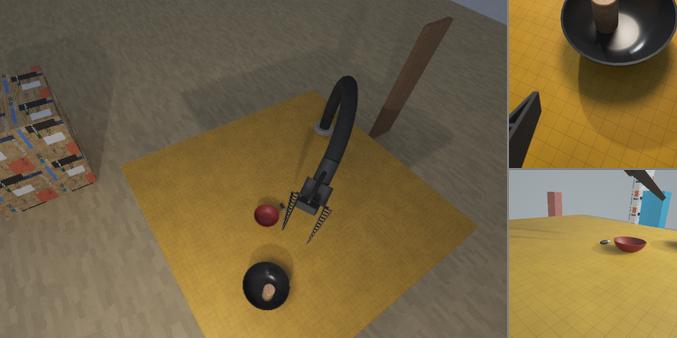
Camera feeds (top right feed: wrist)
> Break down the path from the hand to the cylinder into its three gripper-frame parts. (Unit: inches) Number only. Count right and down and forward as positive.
[+0, -1, +6]
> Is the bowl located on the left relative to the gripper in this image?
no
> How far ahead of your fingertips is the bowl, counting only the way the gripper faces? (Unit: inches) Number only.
8
